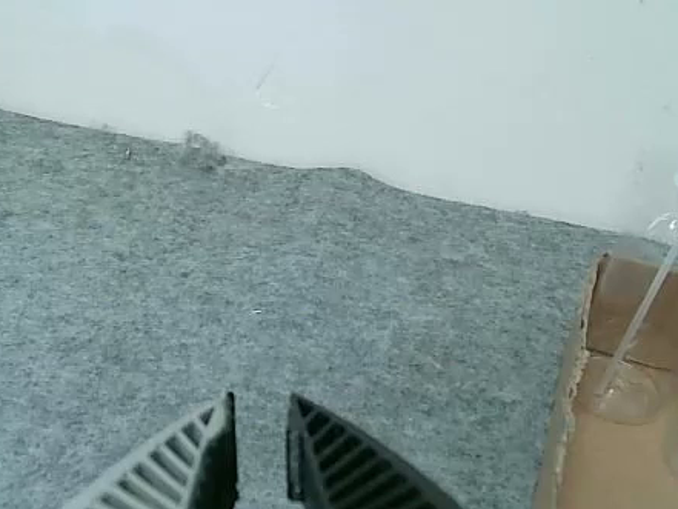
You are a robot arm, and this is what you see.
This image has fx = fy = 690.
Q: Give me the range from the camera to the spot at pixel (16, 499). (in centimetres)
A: 28.3 centimeters
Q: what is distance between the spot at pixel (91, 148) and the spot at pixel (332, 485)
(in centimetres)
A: 46.5 centimeters
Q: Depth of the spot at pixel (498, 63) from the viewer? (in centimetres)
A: 51.5 centimeters
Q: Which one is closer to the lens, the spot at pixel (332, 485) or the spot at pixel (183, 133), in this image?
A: The spot at pixel (332, 485)
